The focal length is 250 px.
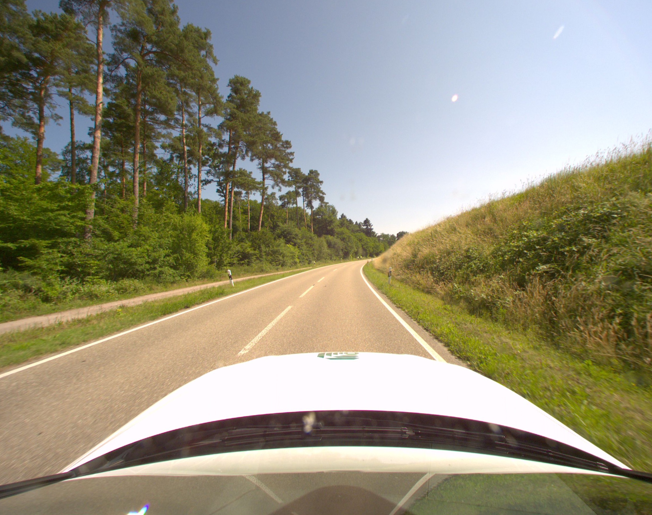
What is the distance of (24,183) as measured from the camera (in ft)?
40.1

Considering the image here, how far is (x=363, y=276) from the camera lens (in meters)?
19.6

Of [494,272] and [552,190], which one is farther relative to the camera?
[552,190]

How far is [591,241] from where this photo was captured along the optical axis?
18.5 feet

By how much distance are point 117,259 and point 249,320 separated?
14.2 metres

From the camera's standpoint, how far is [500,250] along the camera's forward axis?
319 inches

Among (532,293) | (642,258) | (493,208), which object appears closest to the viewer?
(642,258)

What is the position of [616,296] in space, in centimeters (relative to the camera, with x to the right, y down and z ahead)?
(483, 64, 406)

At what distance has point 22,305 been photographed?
1000 cm

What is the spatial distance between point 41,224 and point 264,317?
46.3ft

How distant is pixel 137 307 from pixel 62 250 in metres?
8.38

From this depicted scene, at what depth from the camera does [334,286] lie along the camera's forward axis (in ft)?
42.8

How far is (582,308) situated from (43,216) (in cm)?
2262

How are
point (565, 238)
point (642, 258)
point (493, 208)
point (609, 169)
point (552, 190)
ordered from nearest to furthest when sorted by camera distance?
point (642, 258)
point (565, 238)
point (609, 169)
point (552, 190)
point (493, 208)

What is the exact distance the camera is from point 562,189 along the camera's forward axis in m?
9.10

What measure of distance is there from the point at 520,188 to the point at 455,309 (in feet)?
33.2

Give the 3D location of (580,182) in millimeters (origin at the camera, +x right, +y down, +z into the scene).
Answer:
(8305, -2407, 8006)

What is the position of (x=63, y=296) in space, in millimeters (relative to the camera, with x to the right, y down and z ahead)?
(-12289, 1815, 12360)

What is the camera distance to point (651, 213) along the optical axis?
198 inches

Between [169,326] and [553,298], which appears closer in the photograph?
[553,298]

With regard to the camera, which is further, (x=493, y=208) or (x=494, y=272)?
(x=493, y=208)

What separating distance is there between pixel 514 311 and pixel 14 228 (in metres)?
20.6

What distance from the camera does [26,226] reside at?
39.1ft
